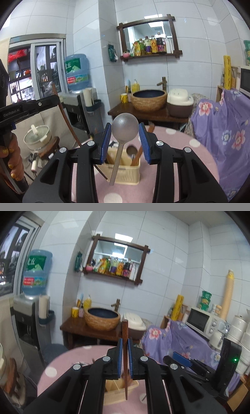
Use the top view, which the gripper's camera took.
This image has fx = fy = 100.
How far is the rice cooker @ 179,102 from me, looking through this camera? The camera is 628 millimeters from the rice cooker @ 179,102.
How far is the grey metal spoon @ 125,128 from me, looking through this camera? The camera is 121 millimeters from the grey metal spoon @ 125,128.
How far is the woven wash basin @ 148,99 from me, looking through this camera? The camera is 804 millimeters from the woven wash basin @ 148,99.
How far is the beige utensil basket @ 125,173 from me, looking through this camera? The camera is 238 millimeters from the beige utensil basket @ 125,173.
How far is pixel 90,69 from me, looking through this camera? The camera is 1007 millimeters from pixel 90,69.
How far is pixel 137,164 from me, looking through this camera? The camera is 245 millimeters from pixel 137,164.
